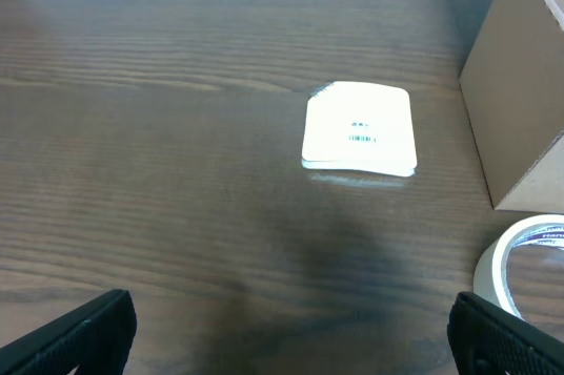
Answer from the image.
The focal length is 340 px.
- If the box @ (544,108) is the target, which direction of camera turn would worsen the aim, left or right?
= left
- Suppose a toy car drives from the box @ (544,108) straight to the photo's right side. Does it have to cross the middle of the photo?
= no
